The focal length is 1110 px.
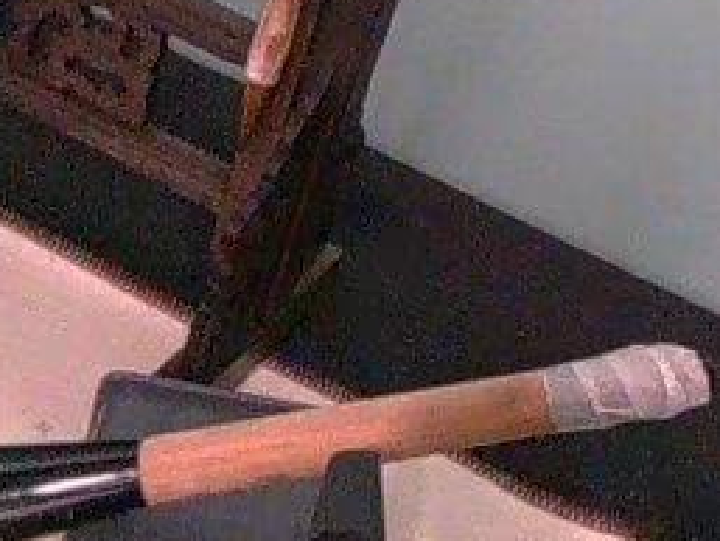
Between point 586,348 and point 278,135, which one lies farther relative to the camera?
point 586,348

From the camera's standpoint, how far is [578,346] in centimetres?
41.7

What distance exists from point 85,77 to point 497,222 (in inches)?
7.69

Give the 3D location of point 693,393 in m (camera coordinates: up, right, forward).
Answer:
(-0.026, 0.069, 0.225)

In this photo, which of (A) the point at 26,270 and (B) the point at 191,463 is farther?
(A) the point at 26,270

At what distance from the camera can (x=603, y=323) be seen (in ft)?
1.413

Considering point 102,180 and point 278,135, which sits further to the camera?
point 102,180

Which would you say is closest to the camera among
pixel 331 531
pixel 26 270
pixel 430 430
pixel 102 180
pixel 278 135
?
pixel 331 531

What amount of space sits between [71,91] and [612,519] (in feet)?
0.681

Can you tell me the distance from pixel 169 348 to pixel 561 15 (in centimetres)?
20.3

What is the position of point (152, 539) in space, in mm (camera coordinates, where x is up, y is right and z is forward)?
(-54, -41, 243)

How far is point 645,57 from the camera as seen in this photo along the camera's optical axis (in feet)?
1.406

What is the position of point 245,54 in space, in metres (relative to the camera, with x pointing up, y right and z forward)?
(0.059, -0.031, 0.304)

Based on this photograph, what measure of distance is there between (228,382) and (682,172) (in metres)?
0.211

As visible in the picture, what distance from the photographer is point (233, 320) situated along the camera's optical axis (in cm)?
32.4

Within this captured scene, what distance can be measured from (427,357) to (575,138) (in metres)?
0.128

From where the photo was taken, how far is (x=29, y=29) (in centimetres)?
33.8

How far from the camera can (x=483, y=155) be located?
0.479 m

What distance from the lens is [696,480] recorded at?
0.372 meters

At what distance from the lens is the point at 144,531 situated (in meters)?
0.244

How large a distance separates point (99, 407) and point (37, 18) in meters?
0.128

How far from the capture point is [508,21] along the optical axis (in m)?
0.447

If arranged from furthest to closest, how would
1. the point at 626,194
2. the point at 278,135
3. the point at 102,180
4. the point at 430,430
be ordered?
1. the point at 626,194
2. the point at 102,180
3. the point at 278,135
4. the point at 430,430
